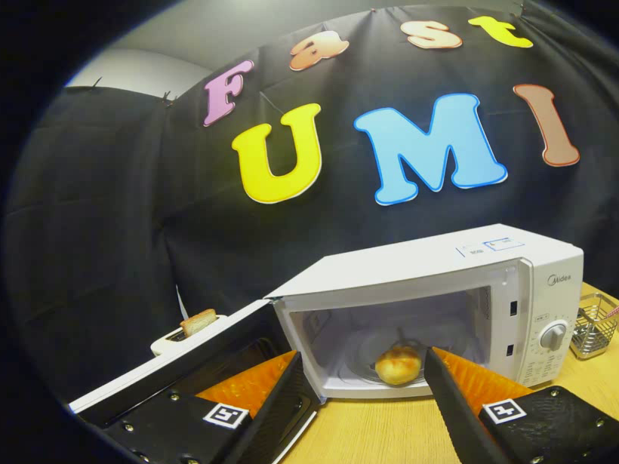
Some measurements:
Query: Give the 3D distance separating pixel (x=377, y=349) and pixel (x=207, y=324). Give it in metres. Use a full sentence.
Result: The segment joining pixel (x=377, y=349) and pixel (x=207, y=324) has a length of 0.369m.
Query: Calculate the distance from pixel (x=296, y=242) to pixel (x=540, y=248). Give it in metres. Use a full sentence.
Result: In the real scene, pixel (x=296, y=242) and pixel (x=540, y=248) are separated by 0.581m, point to point.
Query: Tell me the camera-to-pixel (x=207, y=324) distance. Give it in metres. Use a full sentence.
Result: Seen from the camera, pixel (x=207, y=324) lies at a depth of 0.487m.
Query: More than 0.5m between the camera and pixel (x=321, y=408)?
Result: no
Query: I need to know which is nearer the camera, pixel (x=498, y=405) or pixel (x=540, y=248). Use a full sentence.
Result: Of the two, pixel (x=498, y=405) and pixel (x=540, y=248), the one nearest the camera is pixel (x=498, y=405).
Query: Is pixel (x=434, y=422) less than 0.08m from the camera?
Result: no
